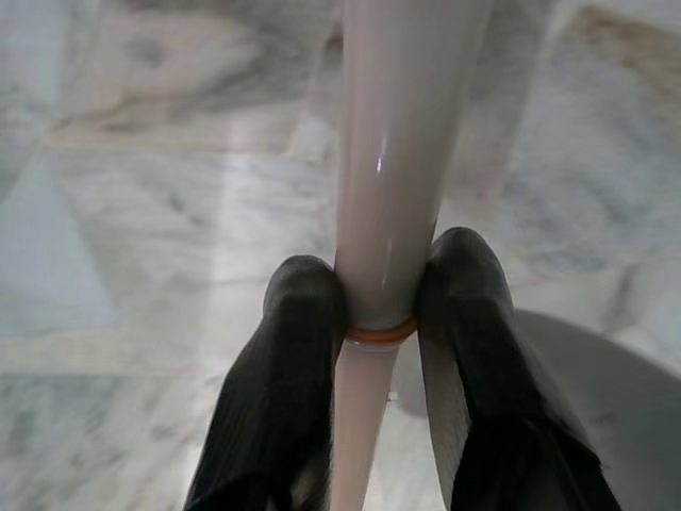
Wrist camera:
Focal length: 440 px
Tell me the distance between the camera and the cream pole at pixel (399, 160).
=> 76 millimeters.
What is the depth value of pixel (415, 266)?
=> 92 millimeters.
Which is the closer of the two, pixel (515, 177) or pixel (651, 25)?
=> Pixel (515, 177).
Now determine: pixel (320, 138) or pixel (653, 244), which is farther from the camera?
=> Pixel (653, 244).
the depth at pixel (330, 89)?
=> 646 millimeters.
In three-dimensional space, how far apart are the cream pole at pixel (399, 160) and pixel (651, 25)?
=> 1070 millimeters.
